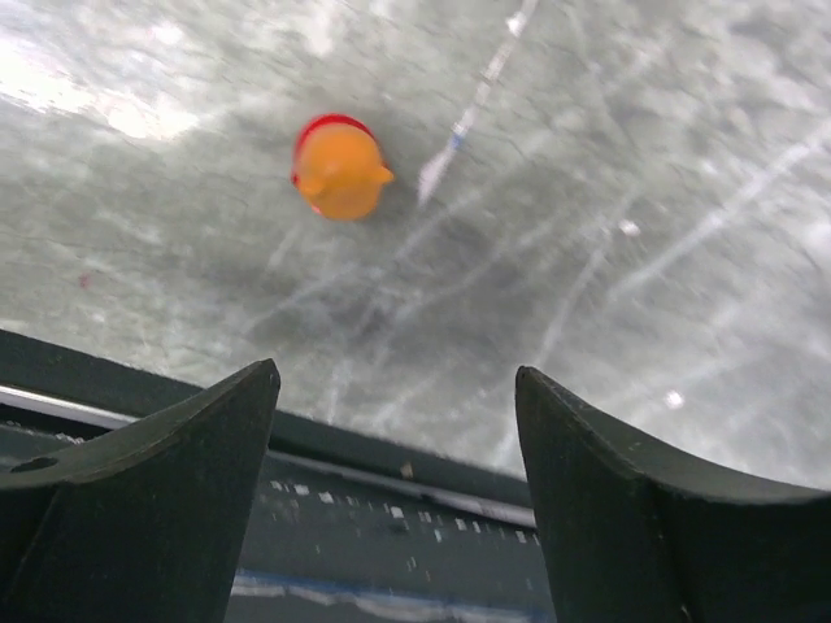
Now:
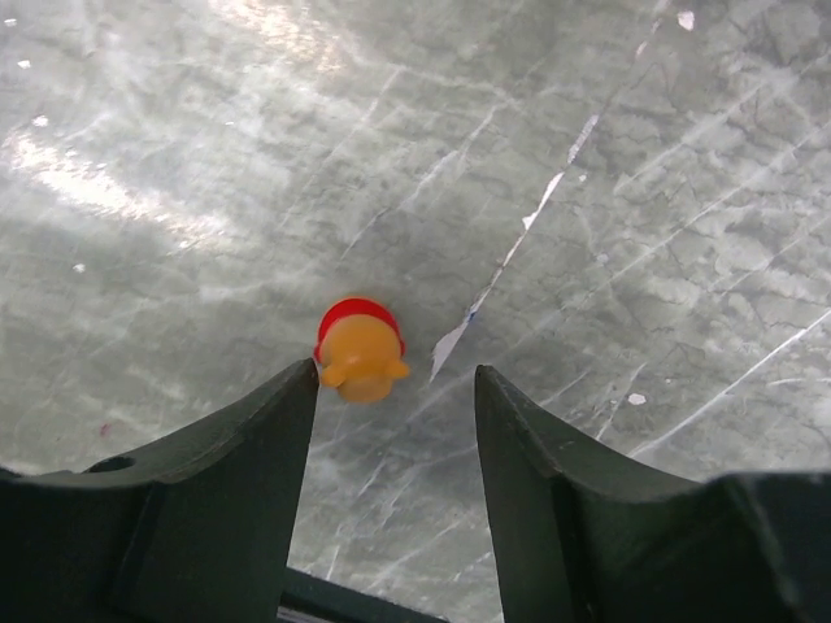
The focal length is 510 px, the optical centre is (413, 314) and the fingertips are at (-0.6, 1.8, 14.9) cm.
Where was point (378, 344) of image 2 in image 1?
[359, 151]
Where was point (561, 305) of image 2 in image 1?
[552, 124]
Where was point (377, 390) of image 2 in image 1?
[360, 199]
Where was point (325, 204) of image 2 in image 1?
[287, 9]
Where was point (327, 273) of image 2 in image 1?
[299, 94]
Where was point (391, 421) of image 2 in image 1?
[379, 258]
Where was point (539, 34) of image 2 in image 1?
out of view
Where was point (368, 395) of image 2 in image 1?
[351, 208]
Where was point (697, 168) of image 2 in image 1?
out of view
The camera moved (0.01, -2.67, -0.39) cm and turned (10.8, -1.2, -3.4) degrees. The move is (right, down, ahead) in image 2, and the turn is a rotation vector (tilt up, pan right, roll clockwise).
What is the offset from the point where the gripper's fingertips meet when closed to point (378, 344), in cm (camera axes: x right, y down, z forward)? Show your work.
In image 1: (359, 151)
Lens distortion: small
With the camera's turn undone = (359, 151) rotated by (-10.8, 1.2, 3.4) degrees = (378, 250)
Parallax in y = 250 - 344 = -94 px
Pixels from centre = 250 - 314 = -64 px
Depth = (focal length * move down - pixels from centre * move ahead) / parallax = (510 * (-2.67) - (-64) * (-0.39)) / (-94) = (-1361.7 - 24.96) / (-94) = -1386.66 / (-94) = 14.8 cm
Right of the camera = (x - centre x) * depth / focal length = (378 - 413) * 14.8 / 510 = -1.0 cm
Down from the camera = (y - centre y) * depth / focal length = (344 - 314) * 14.8 / 510 = 0.9 cm
Offset = (right, down, depth) - fingertips = (-1.0, 0.9, 14.8) - (-0.6, 1.8, 14.9) = (-0.4, -0.9, -0.1) cm
If I closed now, would that point be between the fingertips? maybe
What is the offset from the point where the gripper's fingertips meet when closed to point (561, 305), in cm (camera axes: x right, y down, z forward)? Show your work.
In image 1: (552, 124)
Lens distortion: small
With the camera's turn undone = (552, 124) rotated by (-10.8, 1.2, 3.4) degrees = (564, 235)
Parallax in y = 235 - 305 = -70 px
Pixels from centre = 235 - 314 = -79 px
Depth = (focal length * move down - pixels from centre * move ahead) / parallax = (510 * (-2.67) - (-79) * (-0.39)) / (-70) = (-1361.7 - 30.81) / (-70) = -1392.51 / (-70) = 19.9 cm
Right of the camera = (x - centre x) * depth / focal length = (561 - 413) * 19.9 / 510 = 5.8 cm
Down from the camera = (y - centre y) * depth / focal length = (305 - 314) * 19.9 / 510 = -0.4 cm
Offset = (right, down, depth) - fingertips = (5.8, -0.4, 19.9) - (-0.6, 1.8, 14.9) = (6.4, -2.2, 5.0) cm
If I closed now, would that point be between the fingertips? no
